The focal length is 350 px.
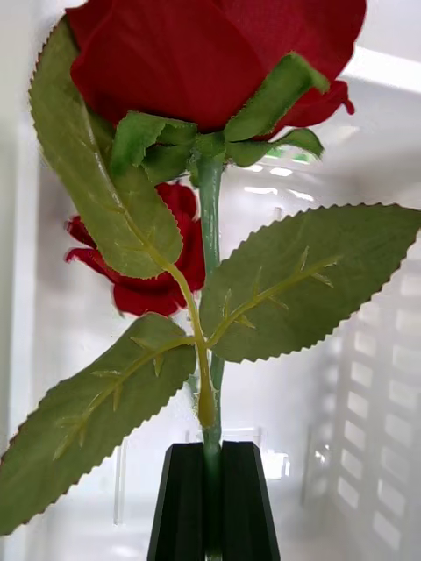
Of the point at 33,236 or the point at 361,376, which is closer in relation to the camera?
the point at 33,236

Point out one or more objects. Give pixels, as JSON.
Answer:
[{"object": "rose stem", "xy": [210, 227]}]

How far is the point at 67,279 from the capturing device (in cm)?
23.9

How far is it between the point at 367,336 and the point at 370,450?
0.09 meters

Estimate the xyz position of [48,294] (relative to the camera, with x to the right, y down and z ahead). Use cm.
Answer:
(-10.7, 0.9, 23.5)

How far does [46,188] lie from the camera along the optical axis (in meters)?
0.22

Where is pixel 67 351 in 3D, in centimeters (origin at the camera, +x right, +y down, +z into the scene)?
(-9.8, 4.9, 24.3)

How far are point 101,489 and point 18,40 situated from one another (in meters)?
0.32

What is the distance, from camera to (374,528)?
248 millimetres

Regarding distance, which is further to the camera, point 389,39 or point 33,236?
point 389,39

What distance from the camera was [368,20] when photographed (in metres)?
0.27

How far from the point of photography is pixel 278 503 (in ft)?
0.95

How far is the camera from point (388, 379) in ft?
0.81

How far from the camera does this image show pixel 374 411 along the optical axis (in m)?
0.26

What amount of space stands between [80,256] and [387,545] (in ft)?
0.93

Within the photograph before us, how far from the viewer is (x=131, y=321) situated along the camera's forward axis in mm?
247

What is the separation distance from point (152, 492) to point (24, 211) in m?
0.22
